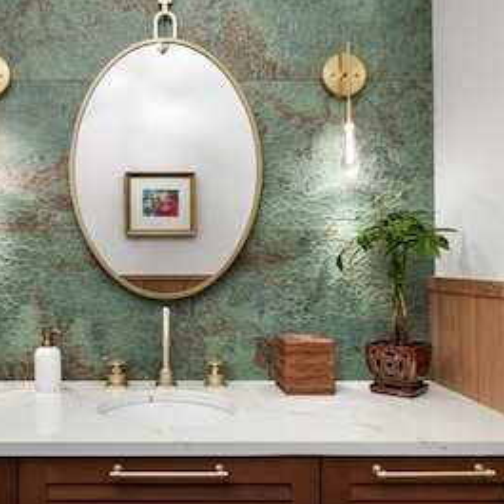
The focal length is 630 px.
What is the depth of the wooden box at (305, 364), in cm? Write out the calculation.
Endpoints: (273, 364), (337, 364)
True size ~ 17.5 cm
Apparent size = 337 - 273 = 64 px
Depth = focal length * true size / apparent size = 630 * 17.5 / 64 = 172.3 cm
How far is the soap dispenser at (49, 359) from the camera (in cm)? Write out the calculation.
Endpoints: (46, 326), (48, 393)
True size ~ 18.9 cm
Apparent size = sqrt((48 - 46)**2 + (393 - 326)**2) = 67 px
Depth = focal length * true size / apparent size = 630 * 18.9 / 67 = 177.7 cm
